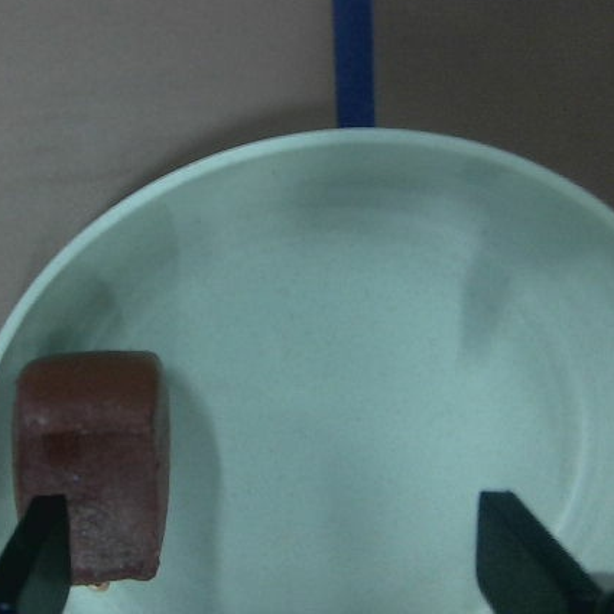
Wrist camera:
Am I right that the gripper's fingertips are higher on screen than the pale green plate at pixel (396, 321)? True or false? False.
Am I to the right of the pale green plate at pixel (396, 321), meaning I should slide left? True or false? False.
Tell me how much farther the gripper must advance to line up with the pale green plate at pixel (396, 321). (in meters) 0.031
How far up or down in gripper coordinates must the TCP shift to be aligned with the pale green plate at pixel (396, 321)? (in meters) up by 0.040
